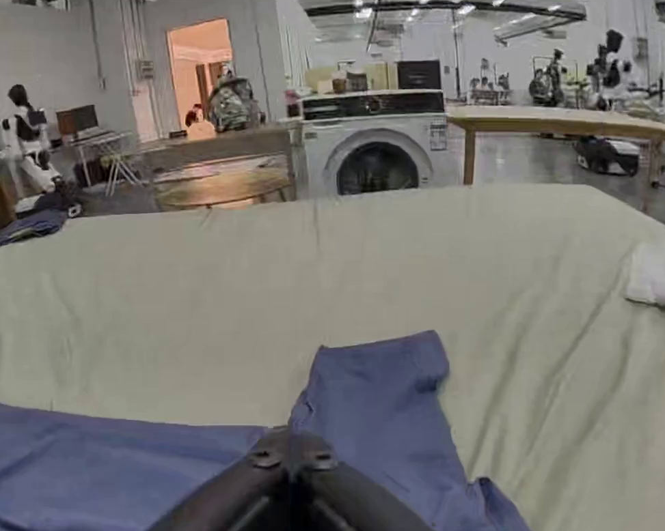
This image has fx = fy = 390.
Question: what is distance between the spot at pixel column 251, row 411 and the spot at pixel column 322, row 372
(A) 2 inches (B) 4 inches
Answer: B

Question: what is distance between the spot at pixel column 310, row 216 and the spot at pixel column 78, row 451
(A) 53 inches (B) 29 inches
Answer: B

Question: what is distance between the spot at pixel column 376, row 454 and the spot at pixel column 21, row 504
(A) 8 inches (B) 14 inches
Answer: B

Question: Could you estimate how far the spot at pixel column 310, row 216 is from the camera?
(A) 11 inches (B) 38 inches (C) 20 inches (D) 71 inches
Answer: B

Question: distance from camera to the spot at pixel column 322, row 372?
(A) 17 inches (B) 34 inches
Answer: A

Question: How far from the camera would you say the spot at pixel column 95, row 89 is?
(A) 94 inches (B) 207 inches
Answer: B

